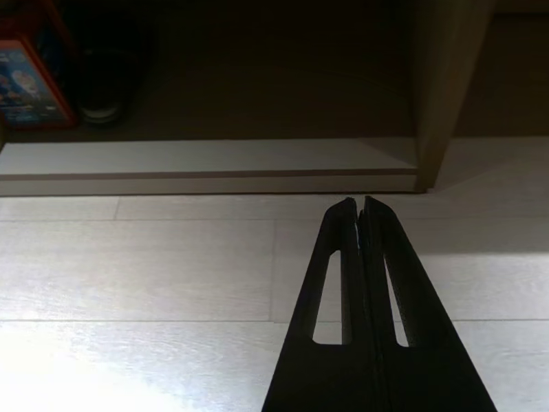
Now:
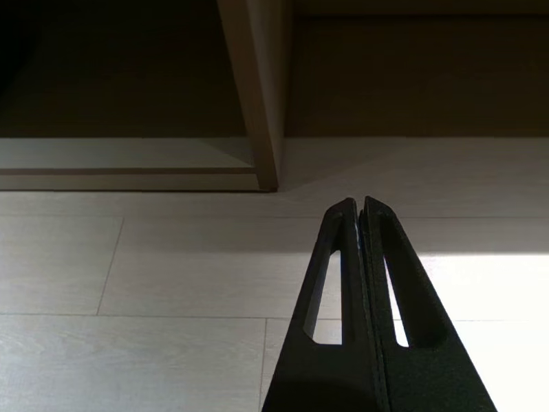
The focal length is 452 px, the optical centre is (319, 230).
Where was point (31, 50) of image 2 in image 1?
[157, 51]
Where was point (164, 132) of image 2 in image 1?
[316, 133]
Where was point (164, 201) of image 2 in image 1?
[314, 203]
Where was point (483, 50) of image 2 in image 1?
out of view
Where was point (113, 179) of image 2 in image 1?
[267, 182]
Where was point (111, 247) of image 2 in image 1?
[270, 251]
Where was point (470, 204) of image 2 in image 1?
out of view
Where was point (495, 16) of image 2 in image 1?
out of view
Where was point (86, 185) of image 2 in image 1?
[236, 188]
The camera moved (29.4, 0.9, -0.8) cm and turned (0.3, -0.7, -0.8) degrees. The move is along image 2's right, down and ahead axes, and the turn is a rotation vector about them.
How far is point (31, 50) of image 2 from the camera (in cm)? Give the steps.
Same point in image 1: (157, 51)
Lens distortion: small
With the camera's turn undone = (157, 51) rotated by (-0.3, 0.7, 0.8) degrees = (166, 52)
Parallax in x = 166 - 31 = 135 px
Pixels from centre = 166 - 319 = -153 px
Depth = (focal length × move right - pixels from centre × move ahead) / parallax = (452 × 29.4 - (-153) × (-0.8)) / 135 = (13288.8 - 122.4) / 135 = 13166.4 / 135 = 97.5 cm
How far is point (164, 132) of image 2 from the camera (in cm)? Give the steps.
Same point in image 1: (316, 133)
Lens distortion: small
With the camera's turn undone = (316, 133) rotated by (-0.3, 0.7, 0.8) degrees = (323, 135)
Parallax in x = 323 - 164 = 159 px
Pixels from centre = 323 - 319 = 4 px
Depth = (focal length × move right - pixels from centre × move ahead) / parallax = (452 × 29.4 - 4 × (-0.8)) / 159 = (13288.8 - (-3.2)) / 159 = 13292 / 159 = 83.6 cm
